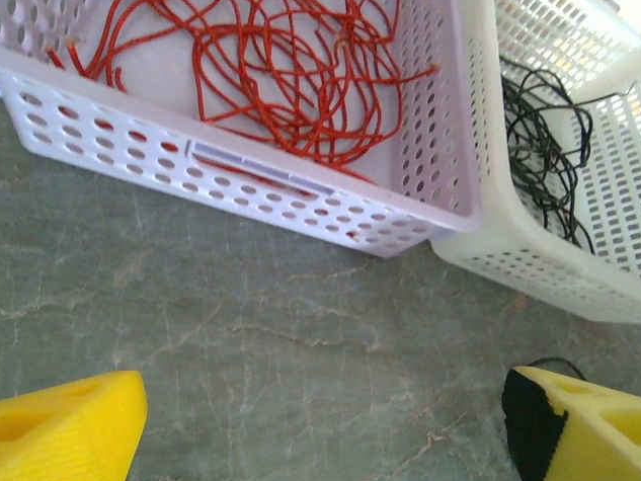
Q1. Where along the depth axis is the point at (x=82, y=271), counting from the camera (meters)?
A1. 0.202

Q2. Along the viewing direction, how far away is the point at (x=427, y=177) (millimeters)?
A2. 277

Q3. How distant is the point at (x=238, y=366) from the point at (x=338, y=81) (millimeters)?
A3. 244

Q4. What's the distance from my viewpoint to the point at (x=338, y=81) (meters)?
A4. 0.337

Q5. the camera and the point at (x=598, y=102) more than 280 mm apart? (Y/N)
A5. Y

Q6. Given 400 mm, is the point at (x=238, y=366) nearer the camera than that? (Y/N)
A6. Y

